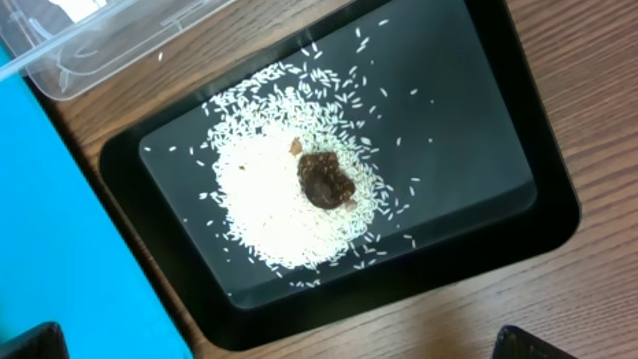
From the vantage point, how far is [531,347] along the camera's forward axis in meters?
0.09

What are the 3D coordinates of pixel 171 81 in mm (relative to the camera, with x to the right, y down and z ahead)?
(-106, -70, 312)

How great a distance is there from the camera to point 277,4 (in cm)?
28.8

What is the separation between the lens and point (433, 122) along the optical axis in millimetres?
303

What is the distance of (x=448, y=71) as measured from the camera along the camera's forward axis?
0.29 metres

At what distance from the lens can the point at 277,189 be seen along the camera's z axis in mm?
327

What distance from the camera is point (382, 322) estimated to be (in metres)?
0.36

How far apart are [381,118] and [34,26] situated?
0.829ft

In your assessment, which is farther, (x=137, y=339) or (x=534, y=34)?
(x=137, y=339)

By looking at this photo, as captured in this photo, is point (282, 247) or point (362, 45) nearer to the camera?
point (362, 45)

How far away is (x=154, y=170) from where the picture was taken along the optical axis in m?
0.33

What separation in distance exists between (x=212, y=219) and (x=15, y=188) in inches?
6.91

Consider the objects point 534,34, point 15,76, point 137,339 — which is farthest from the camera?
point 137,339

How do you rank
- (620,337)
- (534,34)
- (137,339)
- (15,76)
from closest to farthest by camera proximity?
(534,34) < (15,76) < (620,337) < (137,339)

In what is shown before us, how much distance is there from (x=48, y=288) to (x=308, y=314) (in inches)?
9.54

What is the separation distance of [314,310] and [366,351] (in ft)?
0.21

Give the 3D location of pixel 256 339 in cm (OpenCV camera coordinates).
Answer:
(-5.0, 12.8, 35.2)

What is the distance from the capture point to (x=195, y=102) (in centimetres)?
31.2

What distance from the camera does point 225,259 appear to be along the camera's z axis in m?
0.35

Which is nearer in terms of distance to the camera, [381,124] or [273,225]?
[381,124]

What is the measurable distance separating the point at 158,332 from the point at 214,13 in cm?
27.8

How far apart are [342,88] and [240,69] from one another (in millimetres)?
71

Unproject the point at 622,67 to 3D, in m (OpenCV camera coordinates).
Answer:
(0.181, -0.067, 0.284)
